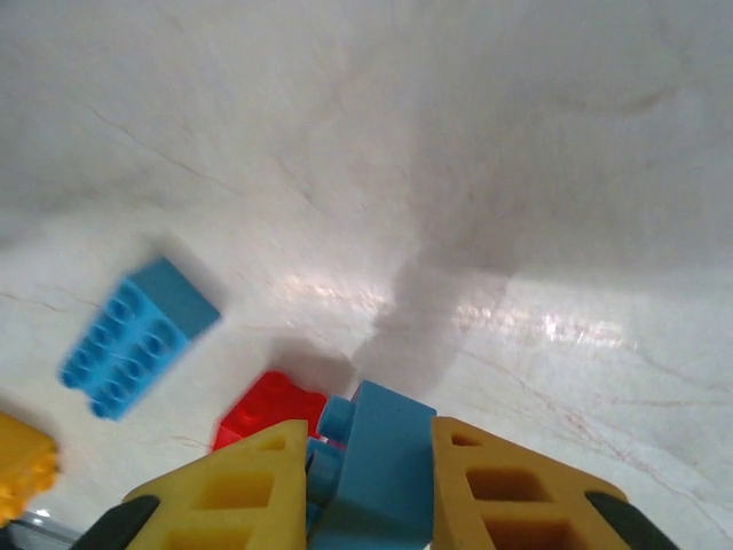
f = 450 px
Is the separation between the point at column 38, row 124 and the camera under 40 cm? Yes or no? Yes.
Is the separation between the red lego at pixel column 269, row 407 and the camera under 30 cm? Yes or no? Yes.
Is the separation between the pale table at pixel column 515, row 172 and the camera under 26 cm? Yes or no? Yes.
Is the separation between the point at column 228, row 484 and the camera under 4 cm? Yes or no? No.
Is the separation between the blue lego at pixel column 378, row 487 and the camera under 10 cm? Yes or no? Yes.
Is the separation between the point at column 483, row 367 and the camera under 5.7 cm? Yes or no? No.
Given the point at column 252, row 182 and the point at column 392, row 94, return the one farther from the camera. The point at column 252, row 182.
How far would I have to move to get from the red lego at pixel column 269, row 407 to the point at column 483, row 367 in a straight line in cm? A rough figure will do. 7 cm.
